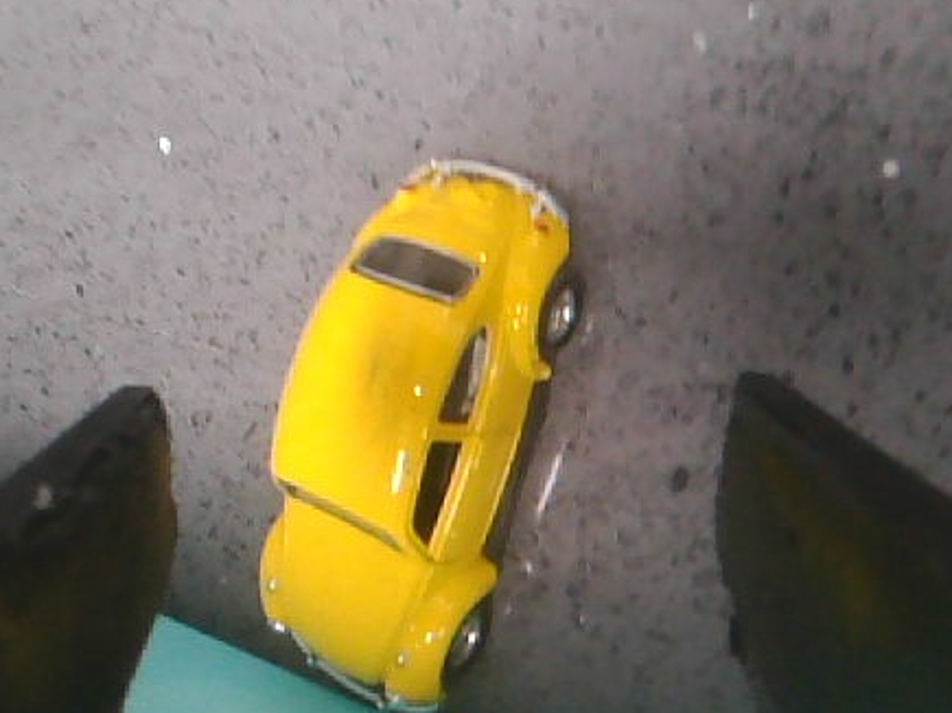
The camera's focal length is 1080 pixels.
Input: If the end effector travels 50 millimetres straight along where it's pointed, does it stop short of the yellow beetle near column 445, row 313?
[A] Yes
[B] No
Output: A
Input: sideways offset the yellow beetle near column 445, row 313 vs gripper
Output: right by 4 millimetres
